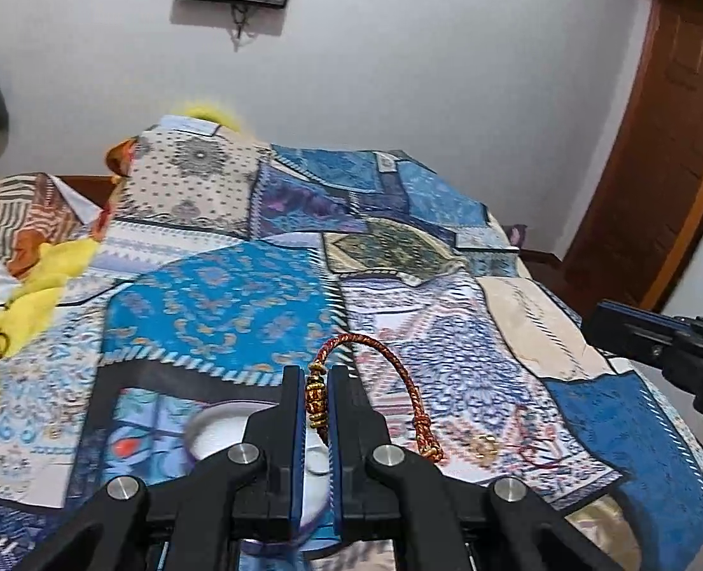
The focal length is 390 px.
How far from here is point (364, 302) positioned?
40.9cm

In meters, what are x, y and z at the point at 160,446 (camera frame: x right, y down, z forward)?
(-0.124, 0.108, 0.220)

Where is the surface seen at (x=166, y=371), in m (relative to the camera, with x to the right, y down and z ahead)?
(-0.137, 0.065, 0.264)

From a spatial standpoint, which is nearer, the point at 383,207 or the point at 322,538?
the point at 322,538

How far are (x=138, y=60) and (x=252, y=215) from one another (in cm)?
103.9

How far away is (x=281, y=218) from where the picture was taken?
68.0 cm

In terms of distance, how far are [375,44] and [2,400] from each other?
1.555m

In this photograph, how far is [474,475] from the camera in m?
0.228

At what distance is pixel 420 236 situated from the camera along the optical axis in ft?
2.093

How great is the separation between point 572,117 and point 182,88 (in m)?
1.882

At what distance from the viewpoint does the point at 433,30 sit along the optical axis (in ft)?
4.319

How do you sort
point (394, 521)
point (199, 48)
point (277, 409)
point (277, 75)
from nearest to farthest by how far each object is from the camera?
point (394, 521), point (277, 409), point (199, 48), point (277, 75)

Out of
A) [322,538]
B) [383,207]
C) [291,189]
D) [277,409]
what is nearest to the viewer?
[277,409]

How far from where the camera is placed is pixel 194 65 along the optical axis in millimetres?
1183

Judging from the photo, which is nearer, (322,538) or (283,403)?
(283,403)

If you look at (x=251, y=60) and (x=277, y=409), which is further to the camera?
(x=251, y=60)

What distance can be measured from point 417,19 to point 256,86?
2.277ft

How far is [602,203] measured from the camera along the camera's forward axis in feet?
6.069

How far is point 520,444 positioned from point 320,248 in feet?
1.193

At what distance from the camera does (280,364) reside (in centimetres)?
32.2

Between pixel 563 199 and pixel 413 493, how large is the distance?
2378 millimetres

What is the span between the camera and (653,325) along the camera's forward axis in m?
0.124

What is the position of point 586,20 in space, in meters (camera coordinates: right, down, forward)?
(1.238, -1.330, 1.381)
